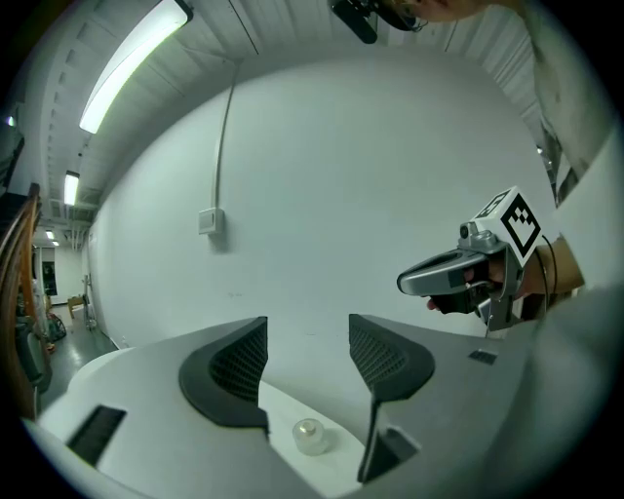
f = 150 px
[request] From where the camera sits, does the point at (336,240) lie nearer than the point at (230,134)?
[reply] yes
[request] From where the camera sits, does the point at (391,215) lie nearer than the point at (240,231)?
[reply] yes
[request] distance from camera to the point at (303,339)?
[reply] around 17 inches
[request] What depth does the camera see the point at (398,143) at?
[reply] around 15 inches
[request] Please report the distance between the lens and the point at (372,145).
[reply] around 16 inches
[request] Not the pixel distance, the real one: how far is the point at (372,145) from the point at (336,240)?
[reply] around 13 inches
